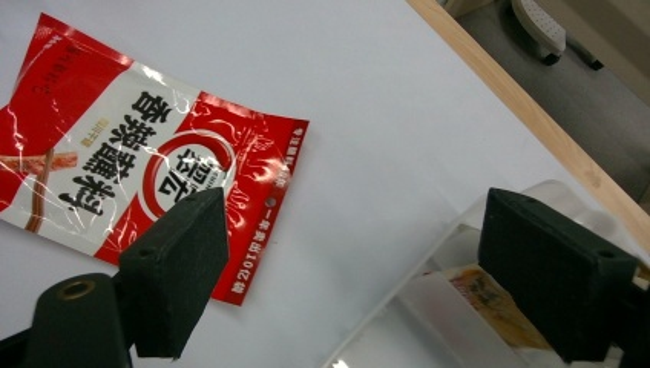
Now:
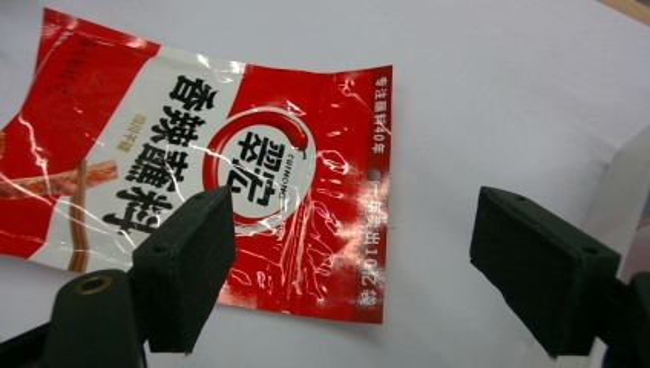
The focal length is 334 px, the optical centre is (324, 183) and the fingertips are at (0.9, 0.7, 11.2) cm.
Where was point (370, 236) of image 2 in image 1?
[254, 246]
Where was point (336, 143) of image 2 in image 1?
[251, 171]
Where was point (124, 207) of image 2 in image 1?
[77, 190]
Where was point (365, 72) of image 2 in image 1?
[289, 121]
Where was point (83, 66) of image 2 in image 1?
[65, 72]
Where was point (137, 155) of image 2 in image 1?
[95, 151]
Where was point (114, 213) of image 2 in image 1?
[68, 193]
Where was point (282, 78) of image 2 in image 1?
[225, 110]
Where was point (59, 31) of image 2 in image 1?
[50, 35]
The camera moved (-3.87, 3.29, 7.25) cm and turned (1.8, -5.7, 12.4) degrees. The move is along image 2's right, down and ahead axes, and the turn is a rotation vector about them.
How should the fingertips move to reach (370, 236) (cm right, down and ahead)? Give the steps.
In image 1: (254, 246)
Lens distortion: small
With the camera's turn undone = (254, 246) rotated by (-1.8, 5.7, -12.4) degrees = (304, 266)
Disparity in x = 304 − 370 = -66 px
Pixels from centre = 304 − 324 = -20 px
Depth = (focal length × move right − pixels from centre × move ahead) ÷ disparity = (334 × (-3.87) − (-20) × 7.25) ÷ (-66) = (-1292.58 − (-145)) ÷ (-66) = -1147.58 ÷ (-66) = 17.4 cm
Right of the camera = (x − centre x) × depth ÷ focal length = (370 − 324) × 17.4 ÷ 334 = 2.4 cm
Down from the camera = (y − centre y) × depth ÷ focal length = (236 − 183) × 17.4 ÷ 334 = 2.8 cm
From the fingertips = (right, down, depth) − fingertips = (2.4, 2.8, 17.4) − (0.9, 0.7, 11.2) = (1.5, 2.1, 6.2) cm
Between the fingers? no
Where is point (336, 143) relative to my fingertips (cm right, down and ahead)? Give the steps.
In image 1: (251, 171)
Lens distortion: small
With the camera's turn undone = (251, 171) rotated by (-1.8, 5.7, -12.4) degrees = (285, 194)
Disparity in x = 285 − 336 = -51 px
Pixels from centre = 285 − 324 = -39 px
Depth = (focal length × move right − pixels from centre × move ahead) ÷ disparity = (334 × (-3.87) − (-39) × 7.25) ÷ (-51) = (-1292.58 − (-282.75)) ÷ (-51) = -1009.83 ÷ (-51) = 19.8 cm
Right of the camera = (x − centre x) × depth ÷ focal length = (336 − 324) × 19.8 ÷ 334 = 0.7 cm
Down from the camera = (y − centre y) × depth ÷ focal length = (143 − 183) × 19.8 ÷ 334 = -2.4 cm
From the fingertips = (right, down, depth) − fingertips = (0.7, -2.4, 19.8) − (0.9, 0.7, 11.2) = (-0.2, -3.1, 8.6) cm
Between the fingers? no
